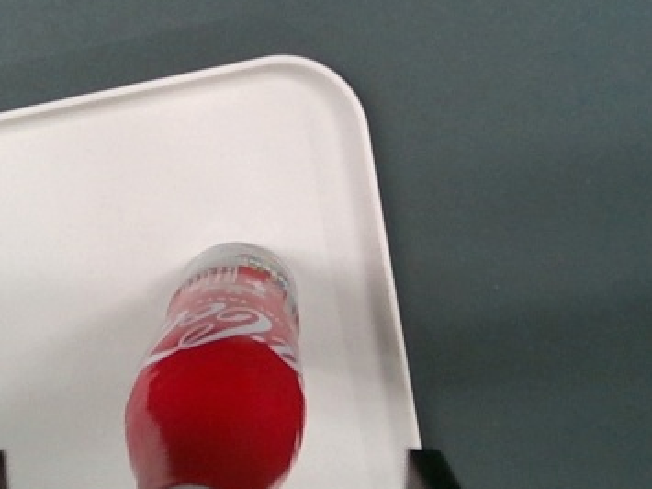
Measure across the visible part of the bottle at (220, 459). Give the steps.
Physical size ≈ 4.3 cm
Edges: (127, 435), (283, 475)
Apparent size = √((283 - 127)² + (475 - 435)²) = 161 px
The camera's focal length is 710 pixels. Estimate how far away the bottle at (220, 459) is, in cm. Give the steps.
Distance from the camera = focal length · physical size / apparent size = 710 · 4.3 / 161 = 19.0 cm
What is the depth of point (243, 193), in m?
0.303
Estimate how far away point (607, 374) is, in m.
0.316
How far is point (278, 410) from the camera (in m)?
0.193
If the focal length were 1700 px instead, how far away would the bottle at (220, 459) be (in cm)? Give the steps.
Distance from the camera = focal length · physical size / apparent size = 1700 · 4.3 / 161 = 45.4 cm
